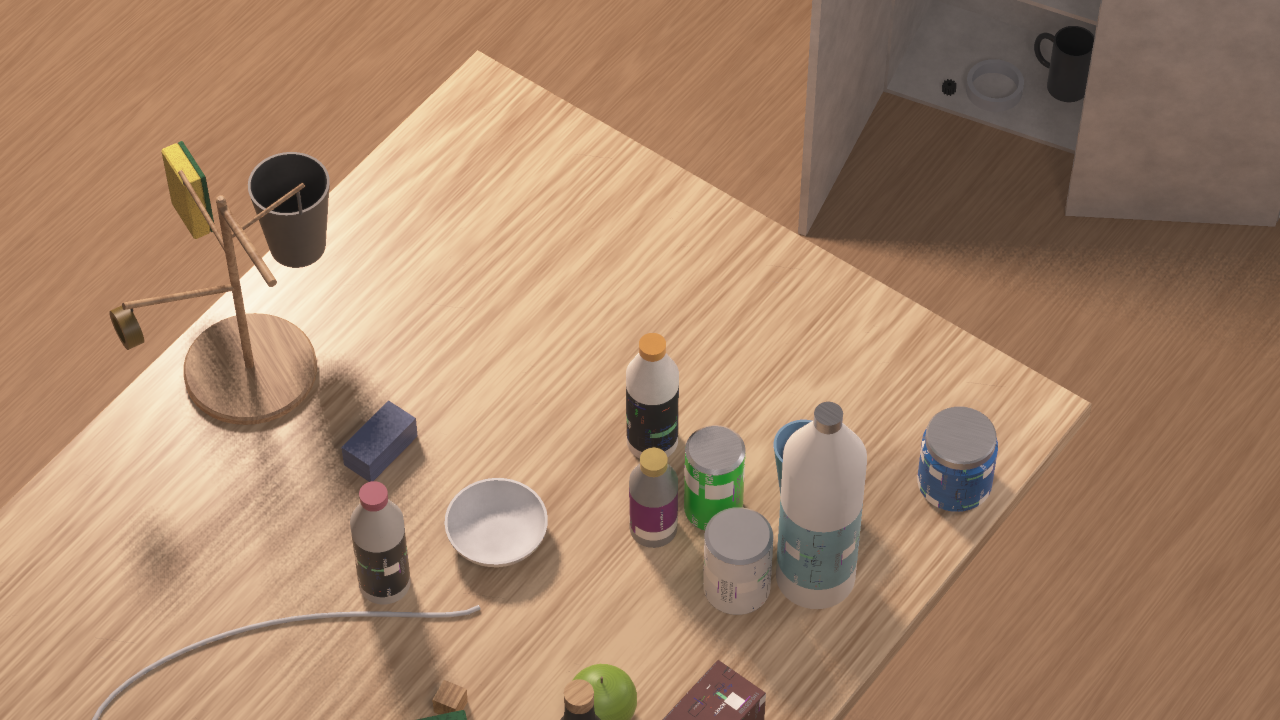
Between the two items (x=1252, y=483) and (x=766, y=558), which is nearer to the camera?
(x=766, y=558)

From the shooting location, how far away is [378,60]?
5.168 meters

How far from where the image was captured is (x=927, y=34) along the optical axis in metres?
5.188

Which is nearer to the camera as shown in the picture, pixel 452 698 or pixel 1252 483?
pixel 452 698

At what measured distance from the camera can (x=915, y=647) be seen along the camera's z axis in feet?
14.783

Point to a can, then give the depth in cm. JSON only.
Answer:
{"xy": [713, 473], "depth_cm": 340.6}

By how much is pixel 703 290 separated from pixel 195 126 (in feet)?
5.322

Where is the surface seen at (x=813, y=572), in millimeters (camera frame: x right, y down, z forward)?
(187, 229, 3383)

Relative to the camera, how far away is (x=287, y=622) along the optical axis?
11.263ft

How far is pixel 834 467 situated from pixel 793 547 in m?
0.154

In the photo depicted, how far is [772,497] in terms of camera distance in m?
3.530

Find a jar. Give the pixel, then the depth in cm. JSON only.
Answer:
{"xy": [957, 459], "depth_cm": 344.2}

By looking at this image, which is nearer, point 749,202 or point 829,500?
point 829,500

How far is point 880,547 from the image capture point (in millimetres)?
3491

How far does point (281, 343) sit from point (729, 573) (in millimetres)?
631

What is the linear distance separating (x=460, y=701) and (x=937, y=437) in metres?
0.600

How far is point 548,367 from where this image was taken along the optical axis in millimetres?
3638

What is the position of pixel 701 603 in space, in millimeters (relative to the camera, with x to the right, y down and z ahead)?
(68, 268, 3448)

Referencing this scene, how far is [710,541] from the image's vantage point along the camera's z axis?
11.041ft
